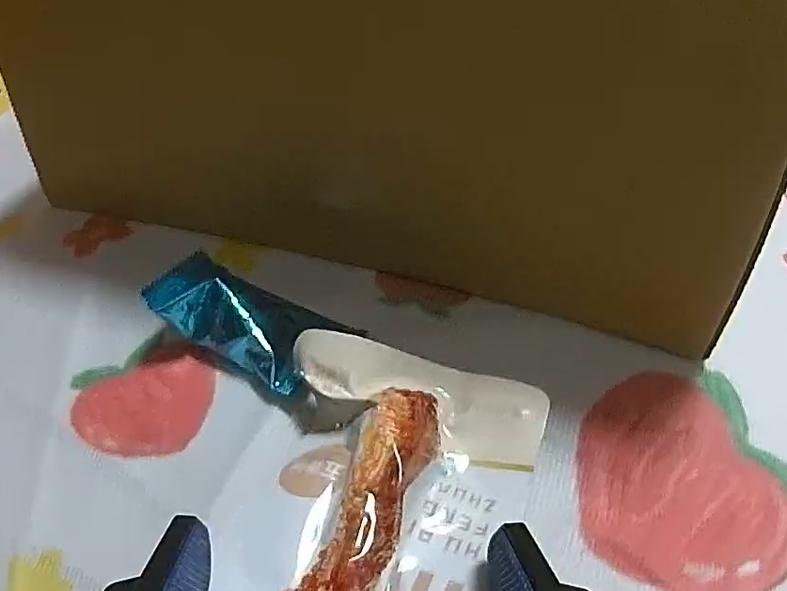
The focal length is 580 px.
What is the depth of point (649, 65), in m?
0.111
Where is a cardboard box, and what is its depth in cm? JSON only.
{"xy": [543, 111], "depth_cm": 13.4}
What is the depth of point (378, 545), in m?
0.121
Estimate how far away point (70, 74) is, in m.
0.189
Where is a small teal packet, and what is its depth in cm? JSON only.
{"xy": [220, 311], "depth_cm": 17.5}
